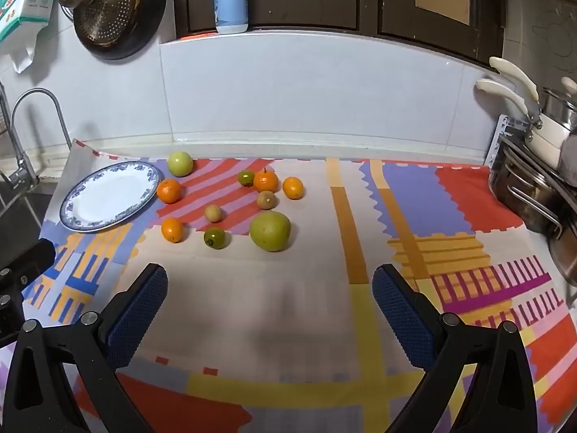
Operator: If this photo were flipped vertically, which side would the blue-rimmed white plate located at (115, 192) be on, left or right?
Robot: left
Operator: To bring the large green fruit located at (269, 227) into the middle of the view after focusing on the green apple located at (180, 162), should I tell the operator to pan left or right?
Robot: right
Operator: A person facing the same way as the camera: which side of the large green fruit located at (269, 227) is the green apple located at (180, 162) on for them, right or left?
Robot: left
